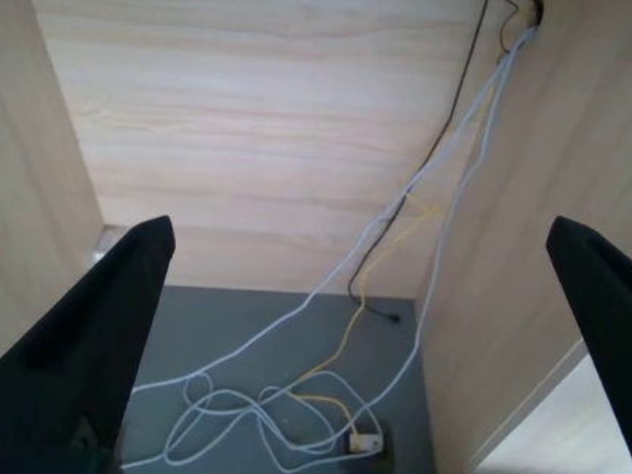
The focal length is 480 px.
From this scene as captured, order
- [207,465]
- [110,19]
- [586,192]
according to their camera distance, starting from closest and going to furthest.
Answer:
[586,192] → [110,19] → [207,465]

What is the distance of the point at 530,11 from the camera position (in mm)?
728

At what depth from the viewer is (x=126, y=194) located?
3.383 feet

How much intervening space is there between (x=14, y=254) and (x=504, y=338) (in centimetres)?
75.4

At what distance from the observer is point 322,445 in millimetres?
1015

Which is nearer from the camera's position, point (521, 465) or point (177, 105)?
point (521, 465)

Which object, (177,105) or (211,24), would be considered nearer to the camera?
(211,24)

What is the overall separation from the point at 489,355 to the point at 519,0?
540mm

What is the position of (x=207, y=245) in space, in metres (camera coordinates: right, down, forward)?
(-0.240, 0.022, 1.132)

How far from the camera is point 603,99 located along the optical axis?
560 millimetres

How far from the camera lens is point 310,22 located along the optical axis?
77.5 cm

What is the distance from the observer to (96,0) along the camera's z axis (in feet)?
2.504

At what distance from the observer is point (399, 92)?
0.851 meters

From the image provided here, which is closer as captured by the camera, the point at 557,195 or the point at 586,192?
the point at 586,192

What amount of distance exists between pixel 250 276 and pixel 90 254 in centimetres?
35.5

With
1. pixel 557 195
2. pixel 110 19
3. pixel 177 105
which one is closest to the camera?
pixel 557 195

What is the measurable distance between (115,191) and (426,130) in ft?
2.045

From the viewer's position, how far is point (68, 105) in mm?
888

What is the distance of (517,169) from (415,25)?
270mm

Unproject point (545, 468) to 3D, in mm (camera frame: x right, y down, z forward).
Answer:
(380, 383, 800)

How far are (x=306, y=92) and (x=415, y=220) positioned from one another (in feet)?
1.215

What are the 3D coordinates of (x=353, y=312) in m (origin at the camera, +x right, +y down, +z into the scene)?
(0.096, 0.185, 1.205)

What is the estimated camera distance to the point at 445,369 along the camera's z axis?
3.245 ft
